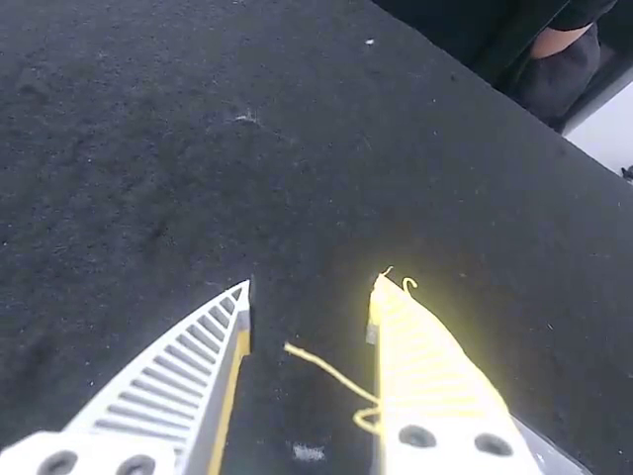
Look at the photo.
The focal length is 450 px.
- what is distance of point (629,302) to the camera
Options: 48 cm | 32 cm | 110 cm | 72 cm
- 32 cm
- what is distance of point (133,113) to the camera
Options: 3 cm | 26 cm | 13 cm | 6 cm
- 26 cm
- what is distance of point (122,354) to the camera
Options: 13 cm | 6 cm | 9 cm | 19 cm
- 19 cm
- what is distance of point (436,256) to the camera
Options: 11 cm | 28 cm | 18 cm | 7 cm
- 28 cm
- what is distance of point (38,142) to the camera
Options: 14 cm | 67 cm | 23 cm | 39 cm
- 23 cm
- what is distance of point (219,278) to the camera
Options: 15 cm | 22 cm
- 22 cm
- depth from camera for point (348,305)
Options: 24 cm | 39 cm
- 24 cm
